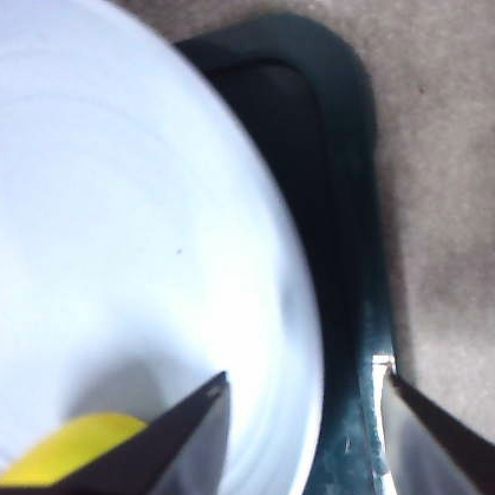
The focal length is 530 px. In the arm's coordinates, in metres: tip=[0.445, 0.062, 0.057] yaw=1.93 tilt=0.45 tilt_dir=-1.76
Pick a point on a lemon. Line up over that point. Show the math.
Lemon: pixel (60, 455)
Where the gripper would land: (354, 368)
Offset right in the picture ≈ -0.071 m
Offset up in the picture ≈ -0.022 m
Picture right, in the arm's axes = (cos(yaw), sin(yaw)) = (cos(1.93), sin(1.93)) = (-0.352, 0.936)
Picture up, in the arm's axes = (-sin(yaw), cos(yaw)) = (-0.936, -0.352)
Move = offset right * picture right + offset up * picture up = -0.071 * (-0.352, 0.936) + (-0.022) * (-0.936, -0.352) = (0.046, -0.059) m
New position = tip + move = (0.445, 0.062) + (0.046, -0.059) = (0.491, 0.003) m
Distance to move = sqrt(0.046^2 + (-0.059)^2) = 0.075 m
Lined up already (within 0.02 m)? 0.075 >= 0.02, so no
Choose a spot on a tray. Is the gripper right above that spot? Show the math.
Tray: pixel (331, 236)
Where the gripper would land: (354, 368)
Offset right in the picture ≈ -0.007 m
Offset up in the picture ≈ 0.038 m
Picture right, in the arm's axes = (cos(yaw), sin(yaw)) = (cos(1.93), sin(1.93)) = (-0.352, 0.936)
Picture up, in the arm's axes = (-sin(yaw), cos(yaw)) = (-0.936, -0.352)
Move = offset right * picture right + offset up * picture up = -0.007 * (-0.352, 0.936) + 0.038 * (-0.936, -0.352) = (-0.033, -0.020) m
New position = tip + move = (0.445, 0.062) + (-0.033, -0.020) = (0.412, 0.042) m
Distance to move = sqrt((-0.033)^2 + (-0.020)^2) = 0.039 m
Lined up (within 0.02 m)? 0.039 >= 0.02, so no
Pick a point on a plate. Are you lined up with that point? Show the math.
Plate: pixel (72, 236)
Where the gripper would land: (354, 368)
Offset right in the picture ≈ -0.095 m
Offset up in the picture ≈ 0.036 m
Picture right, in the arm's axes = (cos(yaw), sin(yaw)) = (cos(1.93), sin(1.93)) = (-0.352, 0.936)
Picture up, in the arm's axes = (-sin(yaw), cos(yaw)) = (-0.936, -0.352)
Move = offset right * picture right + offset up * picture up = -0.095 * (-0.352, 0.936) + 0.036 * (-0.936, -0.352) = (0.000, -0.102) m
New position = tip + move = (0.445, 0.062) + (0.000, -0.102) = (0.445, -0.040) m
Distance to move = sqrt(0.000^2 + (-0.102)^2) = 0.102 m
Lined up (within 0.02 m)? 0.102 >= 0.02, so no
